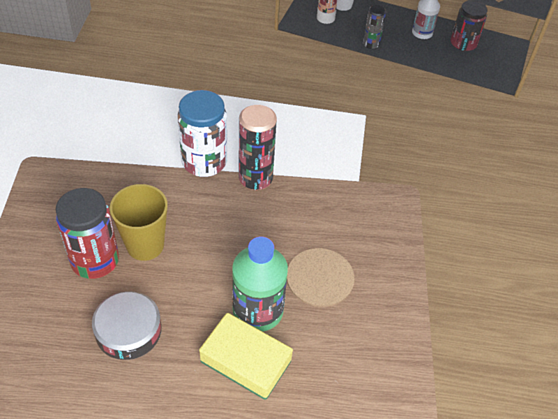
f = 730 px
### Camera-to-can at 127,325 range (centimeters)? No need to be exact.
Roughly 91 centimetres from the viewpoint.

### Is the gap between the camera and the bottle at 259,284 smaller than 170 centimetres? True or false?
true

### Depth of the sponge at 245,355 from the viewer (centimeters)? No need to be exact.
It's about 90 centimetres away.

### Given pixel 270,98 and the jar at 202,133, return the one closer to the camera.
Going with the jar at 202,133.

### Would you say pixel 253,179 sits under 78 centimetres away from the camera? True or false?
false

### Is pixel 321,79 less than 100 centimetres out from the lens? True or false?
false

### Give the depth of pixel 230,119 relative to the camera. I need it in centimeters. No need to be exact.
Estimated at 120 centimetres.

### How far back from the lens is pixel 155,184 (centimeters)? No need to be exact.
Depth: 110 centimetres.

